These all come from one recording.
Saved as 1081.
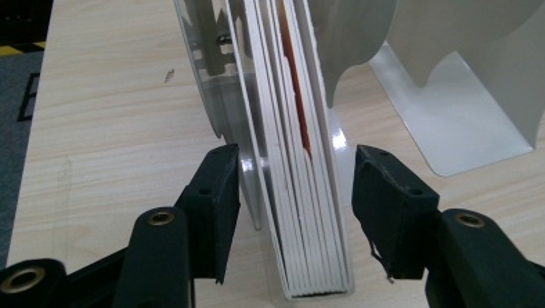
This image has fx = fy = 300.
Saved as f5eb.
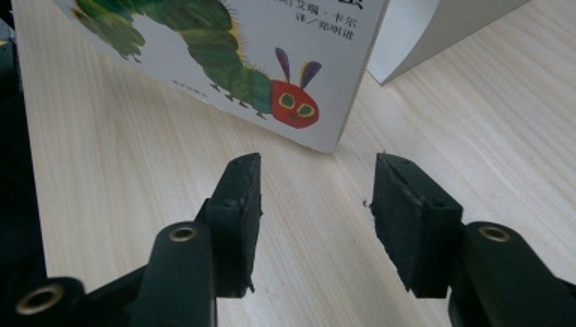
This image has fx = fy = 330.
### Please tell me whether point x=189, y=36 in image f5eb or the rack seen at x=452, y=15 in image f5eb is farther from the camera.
The rack seen at x=452, y=15 in image f5eb

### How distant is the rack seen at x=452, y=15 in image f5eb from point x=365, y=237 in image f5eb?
5.6 inches

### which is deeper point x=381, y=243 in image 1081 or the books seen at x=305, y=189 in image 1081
The books seen at x=305, y=189 in image 1081

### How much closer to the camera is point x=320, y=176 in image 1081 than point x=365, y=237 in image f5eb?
2.7 inches

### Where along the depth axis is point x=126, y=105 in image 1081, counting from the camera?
9.8 inches

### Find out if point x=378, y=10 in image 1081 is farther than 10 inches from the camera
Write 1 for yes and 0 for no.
0

